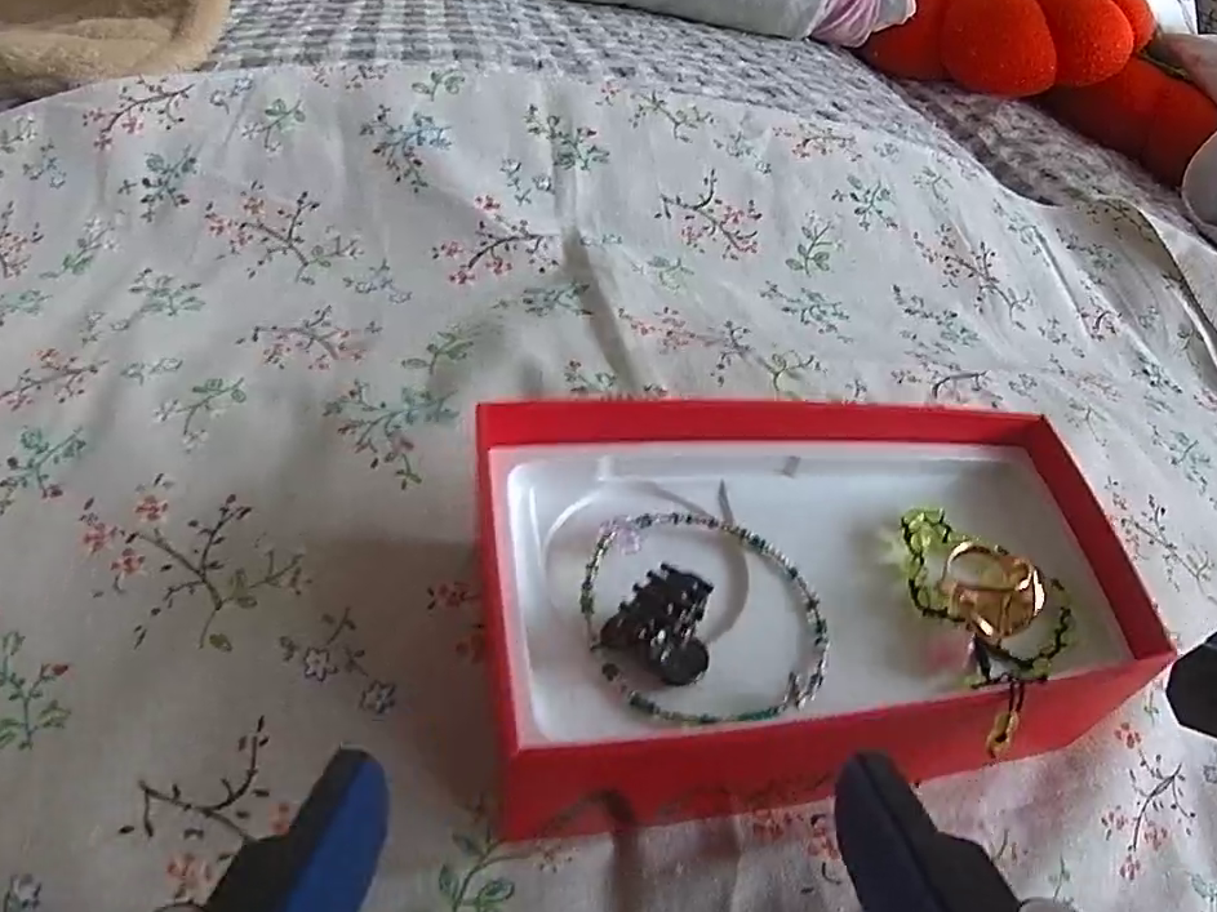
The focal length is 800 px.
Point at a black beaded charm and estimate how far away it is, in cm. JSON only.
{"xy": [657, 621], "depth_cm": 16.7}
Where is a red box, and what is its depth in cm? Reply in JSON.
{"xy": [701, 773], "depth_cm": 15.8}
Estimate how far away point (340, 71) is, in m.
0.339
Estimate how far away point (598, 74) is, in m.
0.405
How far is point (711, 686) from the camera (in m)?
0.175
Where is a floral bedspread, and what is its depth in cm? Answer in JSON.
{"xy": [56, 499], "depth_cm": 20.9}
